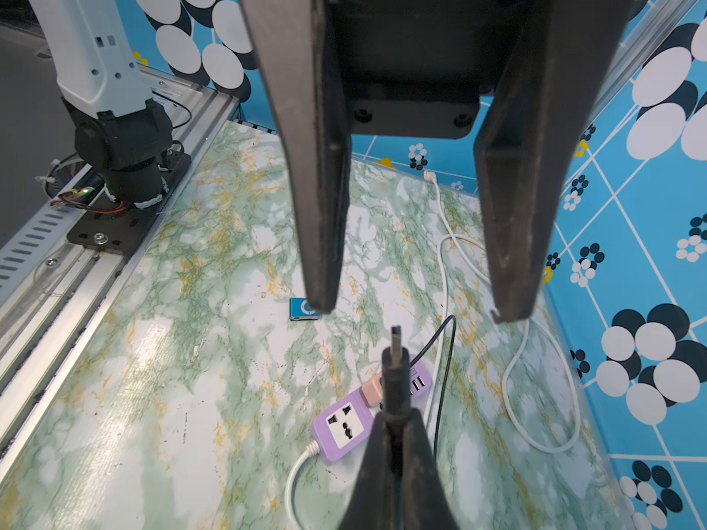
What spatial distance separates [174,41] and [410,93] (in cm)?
70.6

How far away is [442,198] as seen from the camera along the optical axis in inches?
27.61

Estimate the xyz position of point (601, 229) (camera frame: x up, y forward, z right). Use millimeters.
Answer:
(65, 536, 489)

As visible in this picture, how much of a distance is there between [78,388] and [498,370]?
543 millimetres

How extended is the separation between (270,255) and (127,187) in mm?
198

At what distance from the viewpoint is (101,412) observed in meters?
0.326

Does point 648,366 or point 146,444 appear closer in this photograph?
point 146,444

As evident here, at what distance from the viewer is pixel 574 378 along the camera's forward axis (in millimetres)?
517

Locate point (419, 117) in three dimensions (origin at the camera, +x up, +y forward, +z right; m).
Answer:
(0.055, 0.114, 0.027)

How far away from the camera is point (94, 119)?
0.353 meters

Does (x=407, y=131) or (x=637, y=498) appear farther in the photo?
(x=637, y=498)

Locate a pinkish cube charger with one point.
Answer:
(370, 390)

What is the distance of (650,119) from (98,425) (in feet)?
2.928

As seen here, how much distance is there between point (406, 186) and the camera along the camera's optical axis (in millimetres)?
690

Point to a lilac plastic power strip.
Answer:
(342, 428)

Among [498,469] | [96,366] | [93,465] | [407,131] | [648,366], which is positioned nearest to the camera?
[407,131]

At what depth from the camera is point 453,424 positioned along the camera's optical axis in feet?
1.353

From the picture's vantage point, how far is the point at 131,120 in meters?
0.376

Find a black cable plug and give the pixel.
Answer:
[395,353]

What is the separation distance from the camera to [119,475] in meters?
0.304
